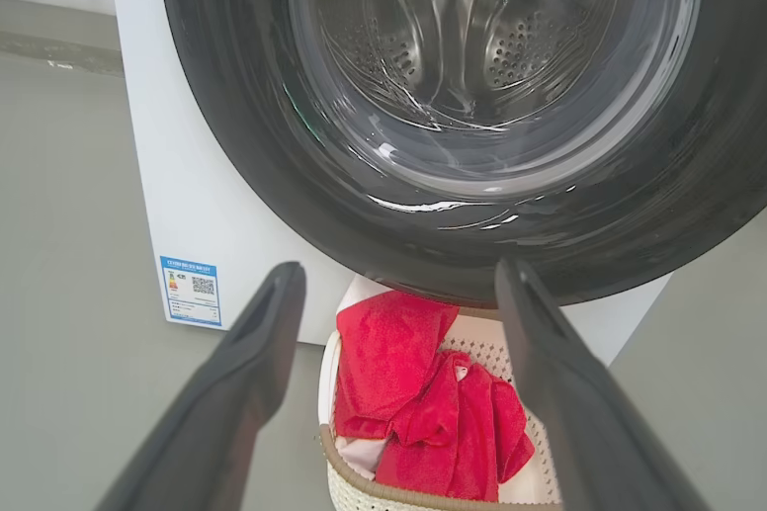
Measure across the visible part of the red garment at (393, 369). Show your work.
Real span ~ 9.9 cm
Edge pixels: (340, 356), (430, 378)
Apparent span = sqrt((430 - 340)**2 + (378 - 356)**2) = 93 px
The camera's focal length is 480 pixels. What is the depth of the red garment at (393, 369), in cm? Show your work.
Distance = focal length * real span / apparent span = 480 * 9.9 / 93 = 51.1 cm
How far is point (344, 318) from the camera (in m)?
0.514
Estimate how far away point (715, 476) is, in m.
0.578
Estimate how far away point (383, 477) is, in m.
0.468
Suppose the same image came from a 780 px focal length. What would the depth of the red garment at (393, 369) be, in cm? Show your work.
Distance = focal length * real span / apparent span = 780 * 9.9 / 93 = 83.0 cm
